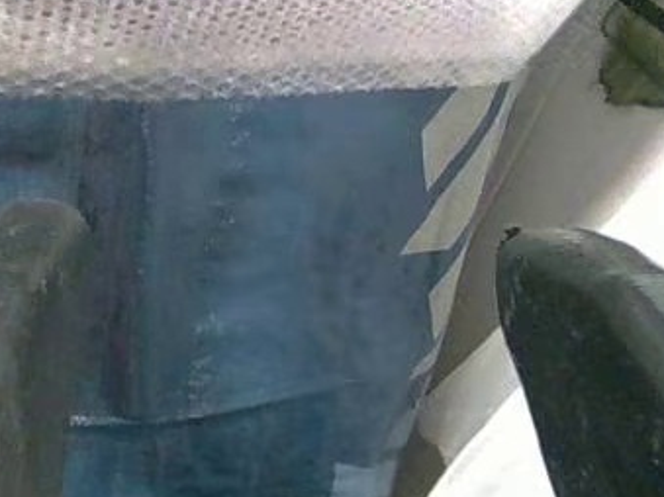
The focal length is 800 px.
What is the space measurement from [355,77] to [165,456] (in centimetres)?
27.6

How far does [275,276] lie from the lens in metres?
0.486

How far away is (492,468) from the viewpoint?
22.23 inches

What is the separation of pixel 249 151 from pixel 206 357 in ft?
0.455

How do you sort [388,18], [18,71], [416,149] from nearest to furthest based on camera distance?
[18,71] < [388,18] < [416,149]

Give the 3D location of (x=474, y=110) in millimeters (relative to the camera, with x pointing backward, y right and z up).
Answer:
(-468, 82, 81)

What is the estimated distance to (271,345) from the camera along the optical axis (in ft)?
1.676

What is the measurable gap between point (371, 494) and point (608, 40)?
360 millimetres

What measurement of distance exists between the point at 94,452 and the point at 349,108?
26.3 centimetres

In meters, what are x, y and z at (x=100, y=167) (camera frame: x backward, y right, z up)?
(-0.380, -0.116, 0.040)

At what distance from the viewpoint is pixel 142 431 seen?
0.497 metres

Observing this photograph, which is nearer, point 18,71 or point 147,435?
point 18,71

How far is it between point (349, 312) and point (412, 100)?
0.146 metres

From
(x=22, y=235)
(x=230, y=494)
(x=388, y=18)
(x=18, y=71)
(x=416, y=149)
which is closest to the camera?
(x=22, y=235)

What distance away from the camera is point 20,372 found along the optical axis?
0.066m

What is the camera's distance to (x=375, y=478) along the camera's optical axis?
0.579 meters

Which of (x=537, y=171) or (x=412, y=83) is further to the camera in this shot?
(x=537, y=171)

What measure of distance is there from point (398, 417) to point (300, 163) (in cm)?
21.1

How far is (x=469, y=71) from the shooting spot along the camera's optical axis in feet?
1.451

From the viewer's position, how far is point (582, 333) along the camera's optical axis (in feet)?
0.276

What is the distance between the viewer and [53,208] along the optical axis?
0.089 m

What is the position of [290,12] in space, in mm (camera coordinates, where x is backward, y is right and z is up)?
(-361, -20, 111)

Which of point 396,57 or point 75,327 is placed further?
point 396,57
